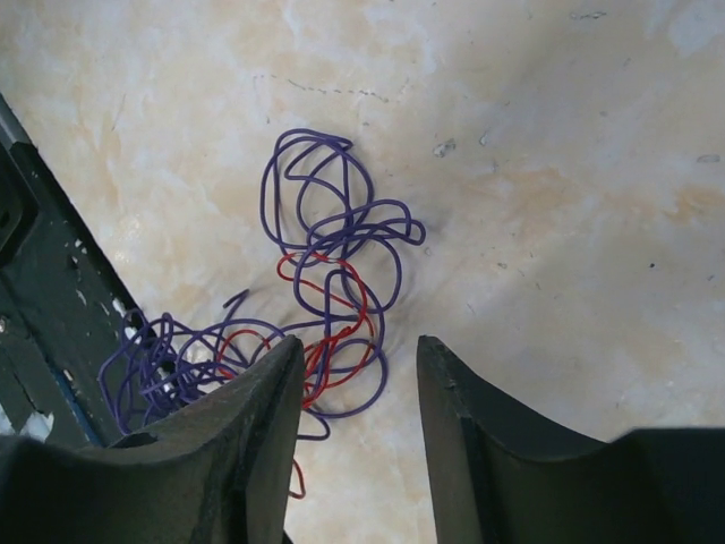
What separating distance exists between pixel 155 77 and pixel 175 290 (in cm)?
10.8

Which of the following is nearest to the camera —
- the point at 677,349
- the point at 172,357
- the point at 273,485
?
the point at 273,485

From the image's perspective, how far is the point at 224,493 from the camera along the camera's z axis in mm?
63

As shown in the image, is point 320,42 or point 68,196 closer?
point 320,42

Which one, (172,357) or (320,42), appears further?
(172,357)

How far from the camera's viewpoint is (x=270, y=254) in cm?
22.1

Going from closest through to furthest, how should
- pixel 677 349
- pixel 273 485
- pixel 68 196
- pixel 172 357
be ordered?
1. pixel 273 485
2. pixel 677 349
3. pixel 172 357
4. pixel 68 196

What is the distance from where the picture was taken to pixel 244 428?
0.079 m

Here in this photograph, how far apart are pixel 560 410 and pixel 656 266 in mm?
58

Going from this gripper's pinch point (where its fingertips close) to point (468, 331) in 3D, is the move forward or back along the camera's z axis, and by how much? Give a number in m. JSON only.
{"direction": "forward", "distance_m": 0.034}

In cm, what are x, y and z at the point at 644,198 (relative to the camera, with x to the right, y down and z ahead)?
(9.2, -2.4, 15.7)

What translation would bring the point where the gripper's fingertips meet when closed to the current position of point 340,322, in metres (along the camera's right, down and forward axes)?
(-0.009, 0.000, 0.056)

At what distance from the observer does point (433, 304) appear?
188 millimetres

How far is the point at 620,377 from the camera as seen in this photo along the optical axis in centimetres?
16.1

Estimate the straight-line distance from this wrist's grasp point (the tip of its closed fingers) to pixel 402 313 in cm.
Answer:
4.8

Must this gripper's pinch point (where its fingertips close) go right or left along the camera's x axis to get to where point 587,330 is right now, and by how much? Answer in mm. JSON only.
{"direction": "right", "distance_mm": 77}

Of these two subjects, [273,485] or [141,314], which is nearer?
[273,485]

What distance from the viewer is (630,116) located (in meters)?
0.159

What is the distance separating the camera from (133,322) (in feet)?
0.847

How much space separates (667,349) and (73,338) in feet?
0.937

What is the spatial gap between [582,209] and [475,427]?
0.376 ft

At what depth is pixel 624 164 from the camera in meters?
0.160

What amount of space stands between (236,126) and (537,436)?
0.199 m

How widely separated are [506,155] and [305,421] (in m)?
0.137

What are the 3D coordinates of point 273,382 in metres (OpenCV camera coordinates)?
(-0.018, 0.023, 0.103)

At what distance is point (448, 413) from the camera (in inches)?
3.48

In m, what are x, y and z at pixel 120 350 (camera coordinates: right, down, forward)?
(-0.109, 0.036, 0.223)
